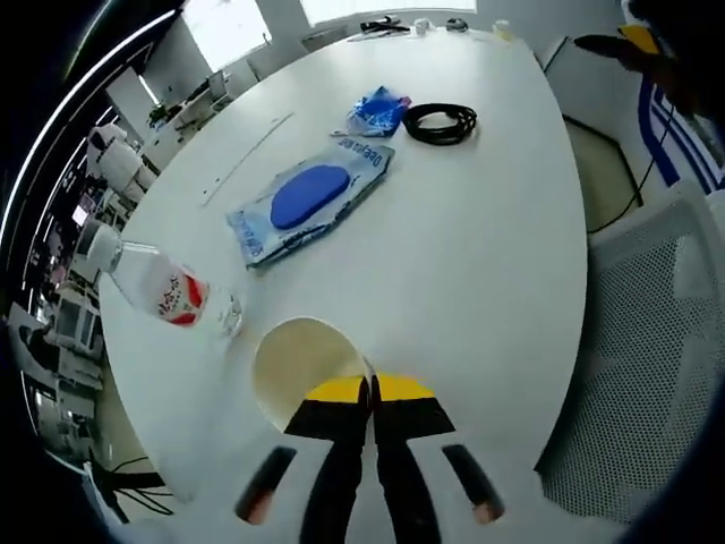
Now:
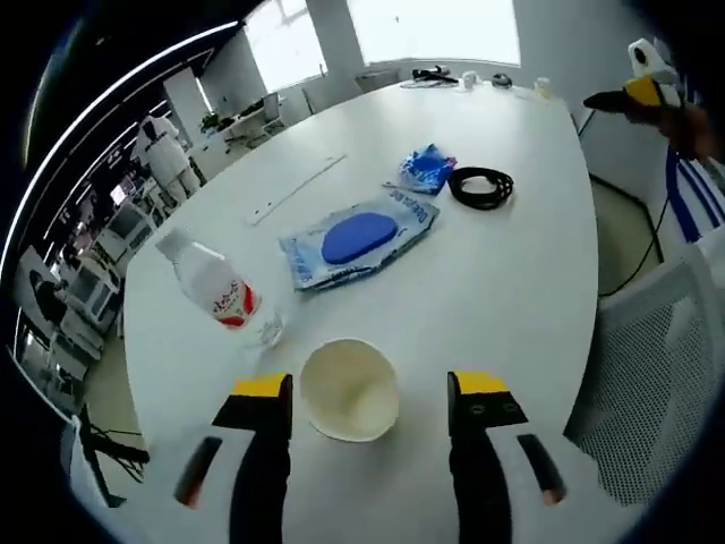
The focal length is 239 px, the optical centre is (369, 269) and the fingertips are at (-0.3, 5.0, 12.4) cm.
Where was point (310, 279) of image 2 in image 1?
[261, 251]
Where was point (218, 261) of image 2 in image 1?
[156, 257]
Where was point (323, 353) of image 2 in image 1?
[273, 338]
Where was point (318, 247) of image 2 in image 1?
[267, 214]
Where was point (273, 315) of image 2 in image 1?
[229, 300]
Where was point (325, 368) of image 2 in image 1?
[281, 354]
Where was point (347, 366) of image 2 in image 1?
[305, 348]
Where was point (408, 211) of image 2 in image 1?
[360, 157]
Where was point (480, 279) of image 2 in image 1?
[450, 220]
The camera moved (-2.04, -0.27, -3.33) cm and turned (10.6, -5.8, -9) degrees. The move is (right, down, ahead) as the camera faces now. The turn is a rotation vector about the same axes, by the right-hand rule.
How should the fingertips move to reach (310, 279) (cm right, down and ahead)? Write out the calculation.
In image 1: (261, 251)
Lens distortion: too large to triangulate
Depth ≈ 29.3 cm
Right of the camera ≈ -7.4 cm
Down from the camera ≈ 1.3 cm
Offset = (right, down, depth) - fingertips = (-7.4, 1.3, 29.3) - (-0.3, 5.0, 12.4) = (-7.1, -3.7, 16.9) cm
Between the fingers? no
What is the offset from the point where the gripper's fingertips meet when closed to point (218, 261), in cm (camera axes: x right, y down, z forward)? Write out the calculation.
In image 1: (156, 257)
Lens distortion: too large to triangulate
Depth ≈ 17.7 cm
Right of the camera ≈ -13.1 cm
Down from the camera ≈ -0.7 cm
Offset = (right, down, depth) - fingertips = (-13.1, -0.7, 17.7) - (-0.3, 5.0, 12.4) = (-12.8, -5.7, 5.3) cm
Between the fingers? no
